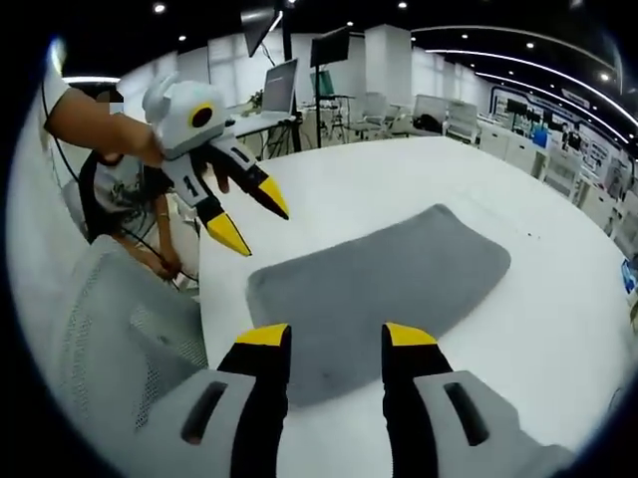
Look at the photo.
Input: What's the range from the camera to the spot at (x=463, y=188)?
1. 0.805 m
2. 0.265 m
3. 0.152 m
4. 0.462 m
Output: 4.
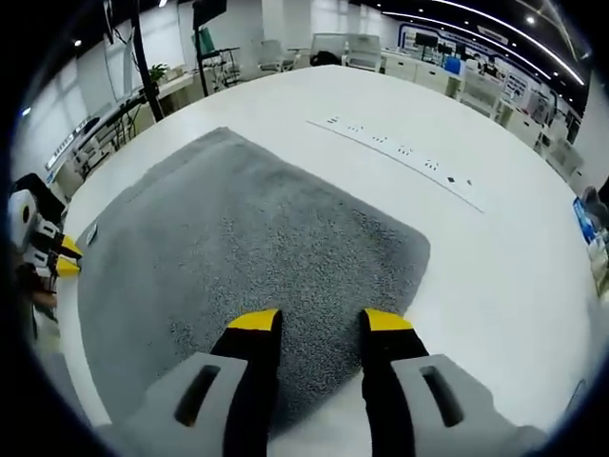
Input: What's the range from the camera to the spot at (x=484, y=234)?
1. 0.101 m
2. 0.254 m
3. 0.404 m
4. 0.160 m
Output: 4.
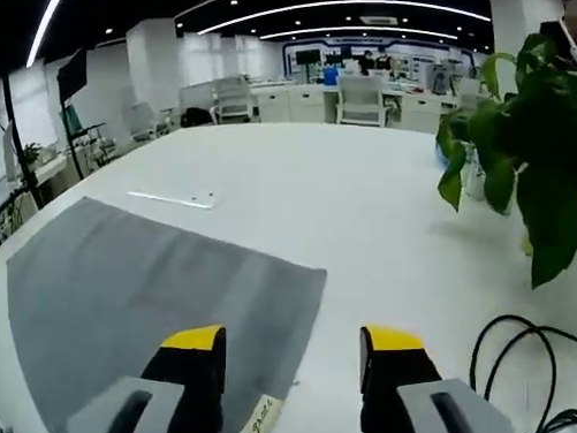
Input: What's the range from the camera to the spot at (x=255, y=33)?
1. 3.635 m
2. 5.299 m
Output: 2.
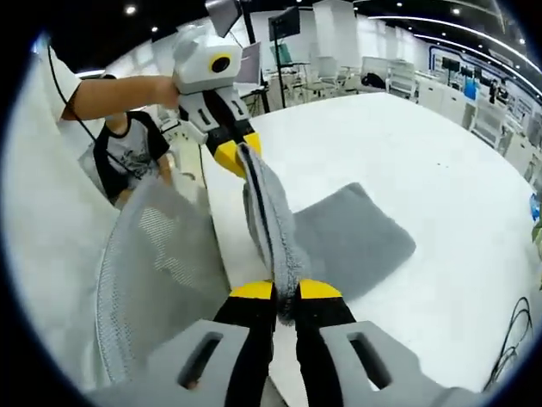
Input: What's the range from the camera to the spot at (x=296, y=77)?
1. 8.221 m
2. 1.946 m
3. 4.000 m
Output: 2.
